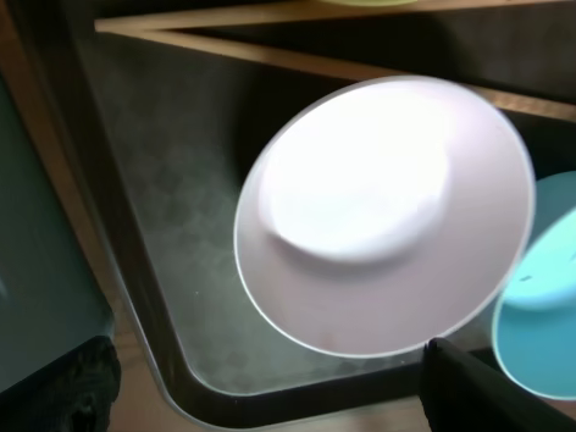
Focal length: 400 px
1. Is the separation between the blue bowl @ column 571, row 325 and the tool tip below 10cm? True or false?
false
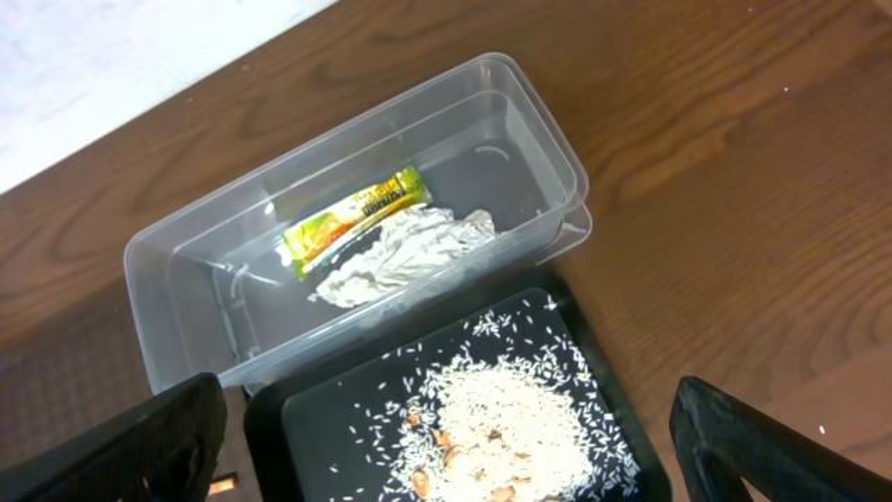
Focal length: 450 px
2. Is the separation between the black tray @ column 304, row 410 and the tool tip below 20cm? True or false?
false
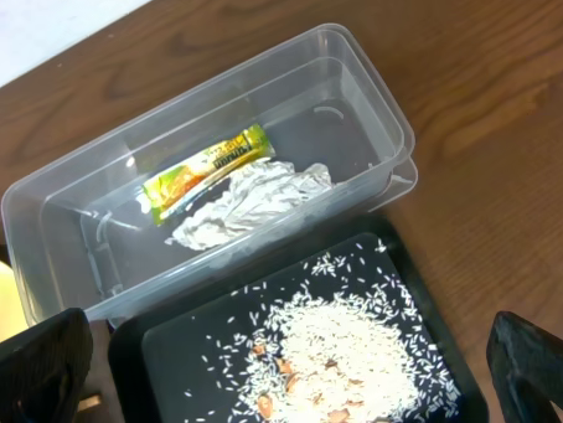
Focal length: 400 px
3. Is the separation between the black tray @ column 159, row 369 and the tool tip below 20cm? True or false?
false
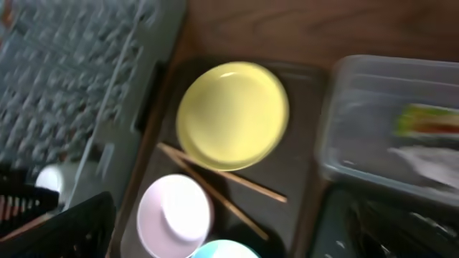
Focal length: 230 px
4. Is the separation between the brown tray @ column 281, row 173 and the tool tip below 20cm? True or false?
false
